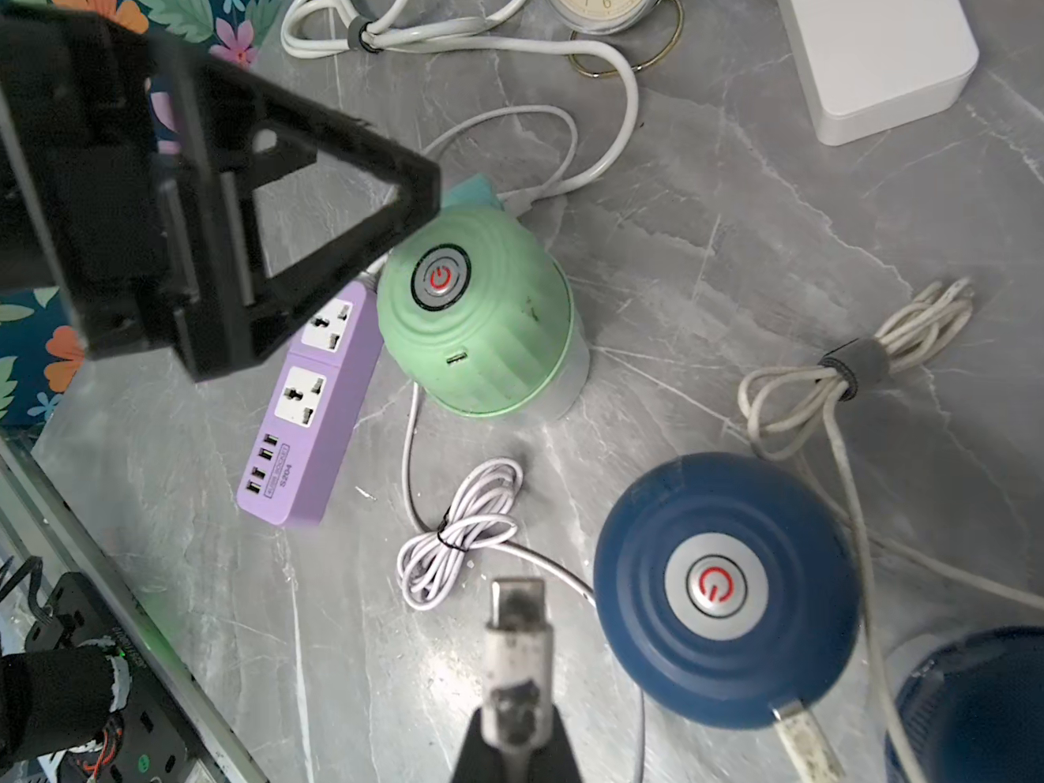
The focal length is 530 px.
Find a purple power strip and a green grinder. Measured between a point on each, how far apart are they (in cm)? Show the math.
Purple power strip: pixel (283, 492), depth ≈ 34.4 cm
Green grinder: pixel (478, 317), depth ≈ 21.4 cm
Difference in the image plane ≈ 15.4 cm
Depth difference = 34.4 - 21.4 = 13.0 cm
Straight-line distance = √(difference in the image plane² + depth difference²) = √(15.4² + 13.0²) = 20.2 cm
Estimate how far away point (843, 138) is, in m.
0.282
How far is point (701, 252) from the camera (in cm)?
30.4
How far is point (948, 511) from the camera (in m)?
0.236
